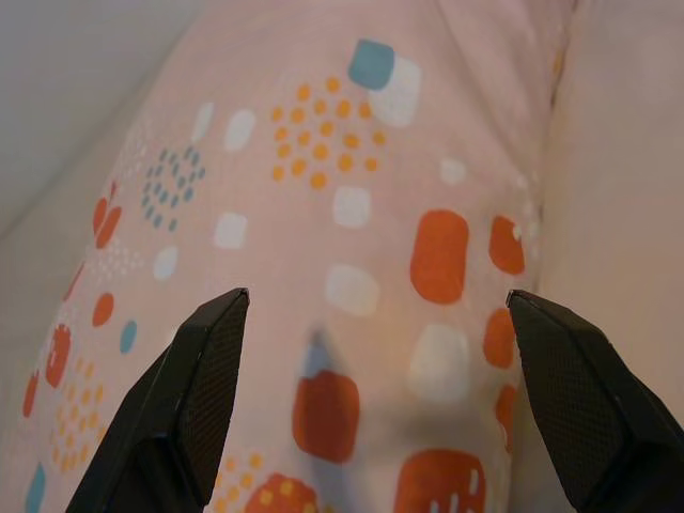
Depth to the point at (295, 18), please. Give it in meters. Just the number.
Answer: 0.215
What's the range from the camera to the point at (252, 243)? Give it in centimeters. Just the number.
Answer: 17.9
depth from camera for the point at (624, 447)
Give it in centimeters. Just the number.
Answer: 6.8
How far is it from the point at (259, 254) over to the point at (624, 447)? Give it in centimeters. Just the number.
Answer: 13.8
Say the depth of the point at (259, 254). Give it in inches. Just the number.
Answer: 7.0
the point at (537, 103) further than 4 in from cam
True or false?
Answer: True
